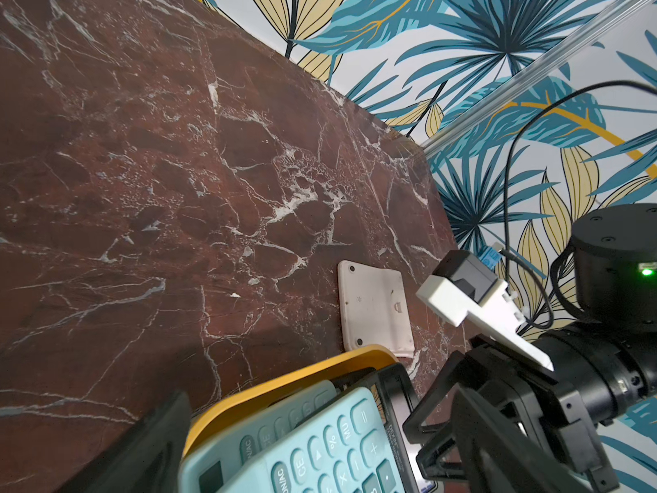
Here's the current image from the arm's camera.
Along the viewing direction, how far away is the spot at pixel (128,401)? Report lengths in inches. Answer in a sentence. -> The spot at pixel (128,401) has a depth from the camera of 7.6 inches.
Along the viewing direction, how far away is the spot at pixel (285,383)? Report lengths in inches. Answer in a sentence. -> The spot at pixel (285,383) has a depth from the camera of 8.1 inches.
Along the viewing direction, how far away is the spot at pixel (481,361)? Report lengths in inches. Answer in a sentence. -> The spot at pixel (481,361) has a depth from the camera of 8.7 inches.
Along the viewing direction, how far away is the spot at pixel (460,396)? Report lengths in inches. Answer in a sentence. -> The spot at pixel (460,396) has a depth from the camera of 3.7 inches.
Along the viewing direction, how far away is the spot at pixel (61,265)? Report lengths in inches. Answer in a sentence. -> The spot at pixel (61,265) has a depth from the camera of 7.6 inches.
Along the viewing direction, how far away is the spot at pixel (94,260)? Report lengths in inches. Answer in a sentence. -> The spot at pixel (94,260) has a depth from the camera of 8.1 inches.
